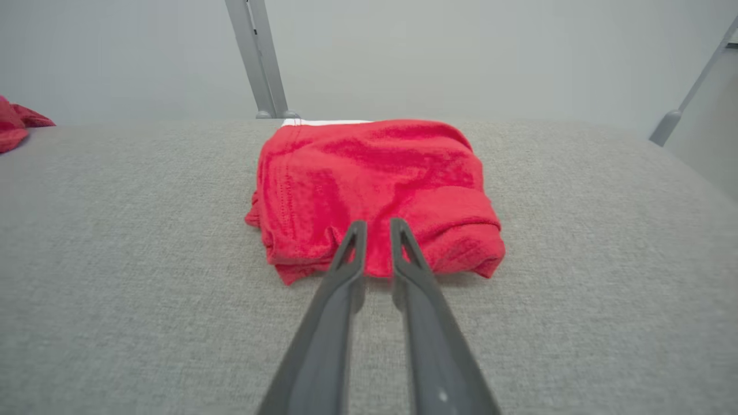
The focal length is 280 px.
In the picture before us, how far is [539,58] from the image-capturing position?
1.975 feet

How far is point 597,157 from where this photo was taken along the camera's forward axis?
0.280m

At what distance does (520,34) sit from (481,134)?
0.418m

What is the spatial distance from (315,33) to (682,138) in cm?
95.8

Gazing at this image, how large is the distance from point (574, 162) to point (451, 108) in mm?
454

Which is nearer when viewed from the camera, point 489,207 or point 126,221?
point 489,207

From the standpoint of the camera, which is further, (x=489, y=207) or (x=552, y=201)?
(x=552, y=201)

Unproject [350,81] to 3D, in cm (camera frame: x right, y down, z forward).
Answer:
(-4.0, -28.6, 64.4)

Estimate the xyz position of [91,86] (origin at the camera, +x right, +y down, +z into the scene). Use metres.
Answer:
(-0.671, -0.294, 0.660)

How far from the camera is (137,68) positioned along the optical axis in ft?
2.074

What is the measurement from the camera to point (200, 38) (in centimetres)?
59.1

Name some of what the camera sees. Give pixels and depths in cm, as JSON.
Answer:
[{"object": "garment", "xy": [375, 173], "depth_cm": 19.0}]

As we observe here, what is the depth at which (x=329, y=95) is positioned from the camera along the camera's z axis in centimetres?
66.7

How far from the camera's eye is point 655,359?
0.139 meters

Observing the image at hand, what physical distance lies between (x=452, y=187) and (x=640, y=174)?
21.6cm

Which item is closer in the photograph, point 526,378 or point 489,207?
point 526,378

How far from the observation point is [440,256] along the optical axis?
148 mm

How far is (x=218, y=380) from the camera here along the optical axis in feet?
0.443
